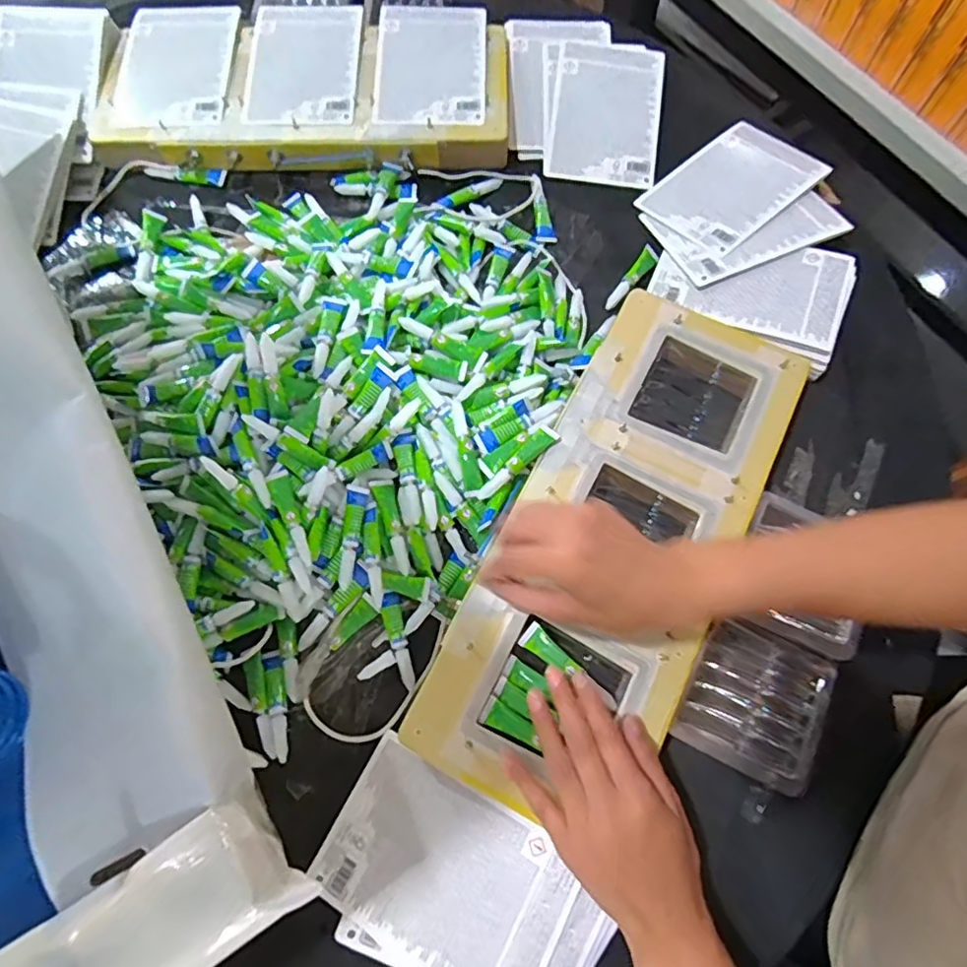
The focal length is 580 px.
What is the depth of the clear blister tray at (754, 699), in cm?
44.3
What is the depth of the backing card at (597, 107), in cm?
62.7
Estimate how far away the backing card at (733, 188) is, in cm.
59.5
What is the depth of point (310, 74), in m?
0.62
